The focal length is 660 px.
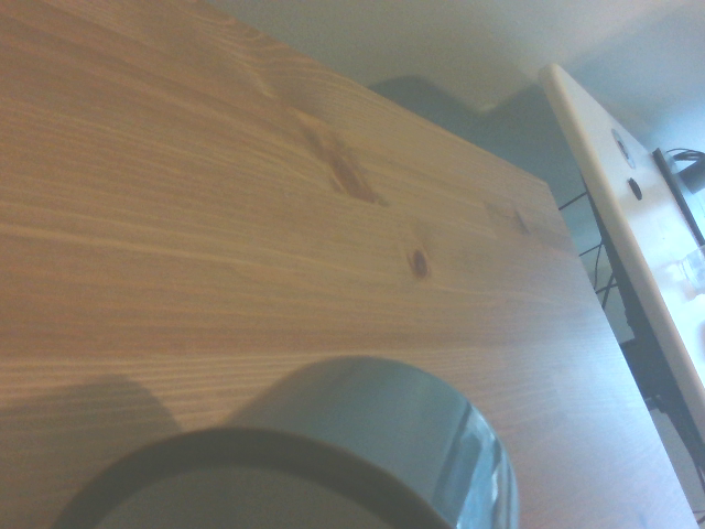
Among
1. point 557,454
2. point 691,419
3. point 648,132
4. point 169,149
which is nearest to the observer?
point 169,149

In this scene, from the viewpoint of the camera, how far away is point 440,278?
14.10 inches

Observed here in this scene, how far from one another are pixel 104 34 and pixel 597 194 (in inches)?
25.87

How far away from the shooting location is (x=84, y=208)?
0.641 ft

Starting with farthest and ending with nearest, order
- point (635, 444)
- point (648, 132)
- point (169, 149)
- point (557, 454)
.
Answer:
point (648, 132)
point (635, 444)
point (557, 454)
point (169, 149)

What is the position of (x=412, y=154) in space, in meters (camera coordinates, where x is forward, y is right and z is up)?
(0.400, 0.038, 0.071)

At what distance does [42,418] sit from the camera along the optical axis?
16.0cm

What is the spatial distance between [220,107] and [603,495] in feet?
1.013

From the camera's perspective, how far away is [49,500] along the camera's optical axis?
154 millimetres

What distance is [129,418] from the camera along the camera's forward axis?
178 mm

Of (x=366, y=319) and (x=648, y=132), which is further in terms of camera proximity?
(x=648, y=132)

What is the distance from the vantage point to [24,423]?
0.157 metres

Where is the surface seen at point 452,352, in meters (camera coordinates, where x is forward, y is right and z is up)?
(0.332, 0.051, -0.040)

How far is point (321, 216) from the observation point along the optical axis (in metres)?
0.292

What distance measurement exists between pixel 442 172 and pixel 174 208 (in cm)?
23.8

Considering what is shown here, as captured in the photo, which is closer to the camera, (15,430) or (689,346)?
(15,430)

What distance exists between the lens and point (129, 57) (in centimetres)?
23.9

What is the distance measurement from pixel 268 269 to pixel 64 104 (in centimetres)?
8.7

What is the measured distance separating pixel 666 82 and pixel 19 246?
40.92 inches

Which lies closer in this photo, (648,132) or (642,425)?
(642,425)

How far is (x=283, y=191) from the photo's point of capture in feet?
0.911

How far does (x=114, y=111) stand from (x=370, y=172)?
6.07 inches

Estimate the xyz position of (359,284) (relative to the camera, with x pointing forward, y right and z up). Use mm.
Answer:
(293, 5, -5)
